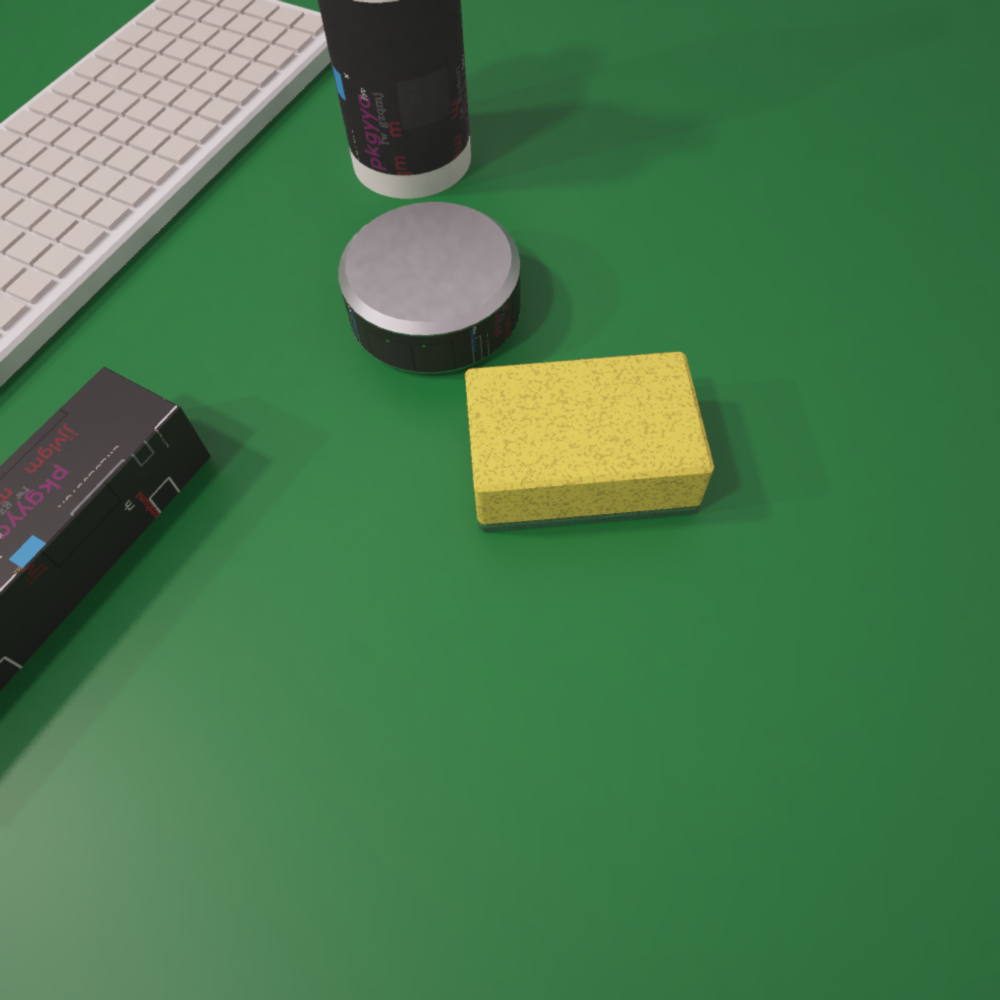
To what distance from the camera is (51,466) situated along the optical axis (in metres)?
0.319

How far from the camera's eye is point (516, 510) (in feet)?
1.077

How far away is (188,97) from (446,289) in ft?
0.769

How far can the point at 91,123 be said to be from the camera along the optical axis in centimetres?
46.2

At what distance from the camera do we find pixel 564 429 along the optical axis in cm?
32.5

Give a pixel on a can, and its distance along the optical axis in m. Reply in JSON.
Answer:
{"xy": [431, 287], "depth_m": 0.367}

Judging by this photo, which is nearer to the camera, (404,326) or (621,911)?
(621,911)

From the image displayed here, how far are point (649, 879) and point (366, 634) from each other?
0.447 feet

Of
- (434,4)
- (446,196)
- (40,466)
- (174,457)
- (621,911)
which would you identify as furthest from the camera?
(446,196)

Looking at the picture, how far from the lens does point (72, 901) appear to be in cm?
27.7

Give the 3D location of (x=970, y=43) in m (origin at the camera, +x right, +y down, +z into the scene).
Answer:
(0.293, -0.284, 0.506)

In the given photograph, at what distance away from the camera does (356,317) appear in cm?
37.0

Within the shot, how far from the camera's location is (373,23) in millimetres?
365

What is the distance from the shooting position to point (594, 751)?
0.975 ft

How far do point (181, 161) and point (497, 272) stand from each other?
0.206m

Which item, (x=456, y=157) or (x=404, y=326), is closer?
(x=404, y=326)

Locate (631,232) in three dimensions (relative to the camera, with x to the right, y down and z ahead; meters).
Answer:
(0.070, -0.142, 0.431)

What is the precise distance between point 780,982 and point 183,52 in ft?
1.844
